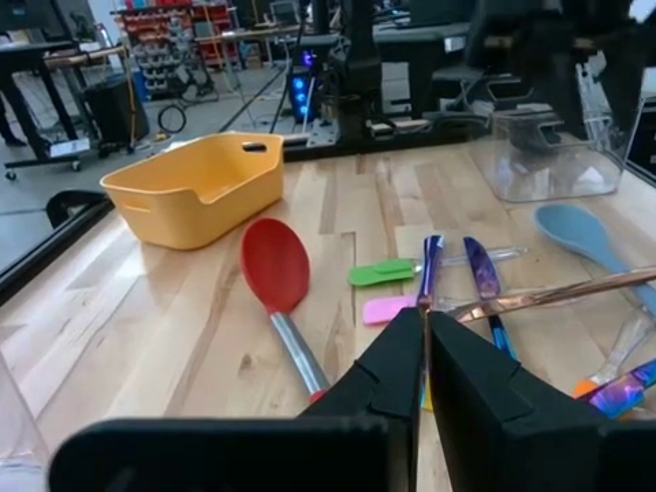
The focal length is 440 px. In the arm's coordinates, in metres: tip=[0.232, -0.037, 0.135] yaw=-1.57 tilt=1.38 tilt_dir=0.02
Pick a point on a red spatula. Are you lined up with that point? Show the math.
Red spatula: at (274, 252)
Where the gripper would land if lowered vertically: below the image
Gap right in the image ≈ -0.115 m
Gap up in the image ≈ 0.239 m
Image right, in the arm's axes = (cos(yaw), sin(yaw)) = (cos(-1.57), sin(-1.57)) = (0.001, -1.000)
Image up, in the arm's axes = (-sin(yaw), cos(yaw)) = (1.000, 0.001)
Move = gap right × image right + gap up × image up = -0.115 × (0.001, -1.000) + 0.239 × (1.000, 0.001) = (0.239, 0.115) m
Target = tip + move = (0.232, -0.037) + (0.239, 0.115) = (0.471, 0.078) m
Distance to move = √(0.239² + 0.115²) = 0.265 m
Lined up (within 0.02 m)? 0.265 ≥ 0.02, so no
